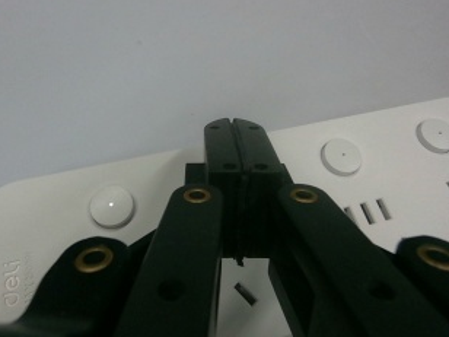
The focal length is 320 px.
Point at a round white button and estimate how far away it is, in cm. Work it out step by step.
Position in the image: (340, 150)
Opposite edges: (332, 140), (349, 174)
Apparent size = sqrt((349 - 332)^2 + (174 - 140)^2) = 38 px
Real size: about 1.4 cm
Distance = focal length * real size / apparent size = 320 * 1.4 / 38 = 11.8 cm
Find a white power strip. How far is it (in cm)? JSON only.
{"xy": [413, 164], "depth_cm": 12.2}
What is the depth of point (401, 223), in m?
0.11
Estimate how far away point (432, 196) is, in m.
0.12
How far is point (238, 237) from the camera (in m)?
0.08
